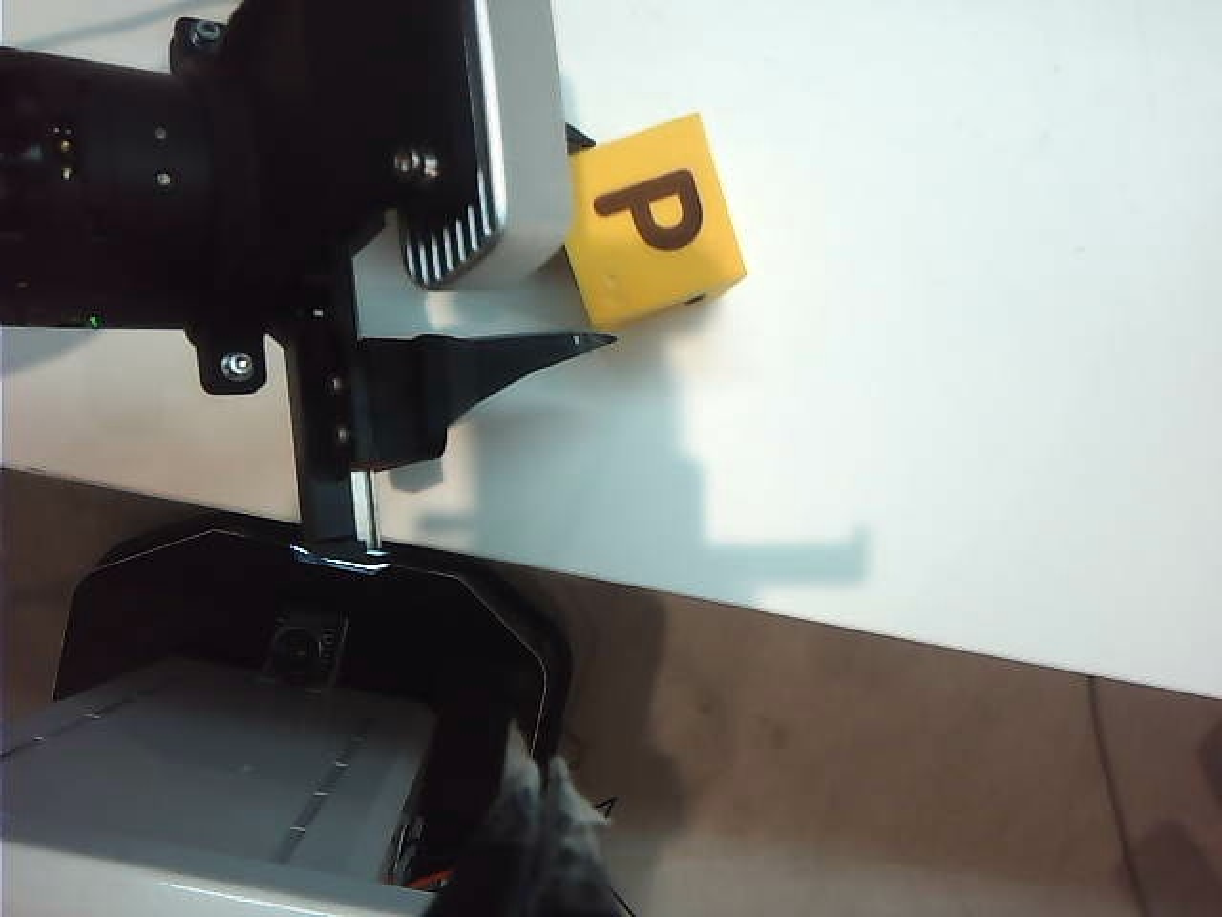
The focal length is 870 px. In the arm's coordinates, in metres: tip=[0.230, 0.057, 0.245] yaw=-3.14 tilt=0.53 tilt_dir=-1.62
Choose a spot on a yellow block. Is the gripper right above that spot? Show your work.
Yellow block: pixel (652, 247)
Going straight down, the gripper lands at: (585, 545)
Gap right in the picture ≈ 0.019 m
Gap up in the picture ≈ 0.098 m
Picture right, in the arm's axes = (cos(yaw), sin(yaw)) = (cos(-3.14), sin(-3.14)) = (-1.000, -0.002)
Picture up, in the arm's axes = (-sin(yaw), cos(yaw)) = (0.002, -1.000)
Move = gap right × picture right + gap up × picture up = 0.019 × (-1.000, -0.002) + 0.098 × (0.002, -1.000) = (-0.019, -0.098) m
New position = tip + move = (0.230, 0.057) + (-0.019, -0.098) = (0.211, -0.041) m
Length of the move = √((-0.019)² + (-0.098)²) = 0.100 m
Lined up (within 0.02 m)? 0.100 ≥ 0.02, so no
